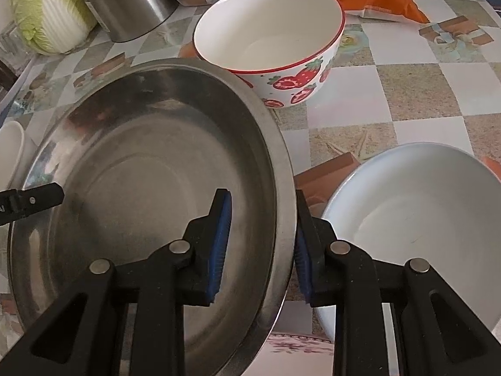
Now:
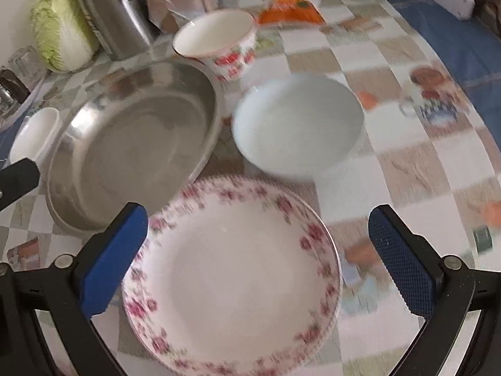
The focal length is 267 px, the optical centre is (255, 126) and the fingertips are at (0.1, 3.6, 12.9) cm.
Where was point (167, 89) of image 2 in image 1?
[181, 109]
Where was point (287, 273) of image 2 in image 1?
out of view
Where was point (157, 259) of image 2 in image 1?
out of view
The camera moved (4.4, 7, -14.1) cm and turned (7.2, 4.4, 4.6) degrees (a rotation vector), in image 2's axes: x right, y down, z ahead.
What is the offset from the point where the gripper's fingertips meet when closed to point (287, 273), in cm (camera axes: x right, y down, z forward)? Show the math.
Same point in image 1: out of view, so can't triangulate
Estimated depth ≈ 19.2 cm
Right of the camera ≈ 2.6 cm
Down from the camera ≈ 11.9 cm
Offset = (right, down, depth) - fingertips = (2.6, 11.9, 19.2) - (0.1, 3.6, 12.9) = (2.5, 8.3, 6.3) cm
If I closed now, would that point be between the fingertips? no
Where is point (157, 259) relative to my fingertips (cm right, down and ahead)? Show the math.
Same point in image 1: out of view, so can't triangulate
Estimated depth ≈ 21.1 cm
Right of the camera ≈ -9.0 cm
Down from the camera ≈ 12.2 cm
Offset = (right, down, depth) - fingertips = (-9.0, 12.2, 21.1) - (0.1, 3.6, 12.9) = (-9.1, 8.6, 8.2) cm
If I closed now, would that point be between the fingertips? no
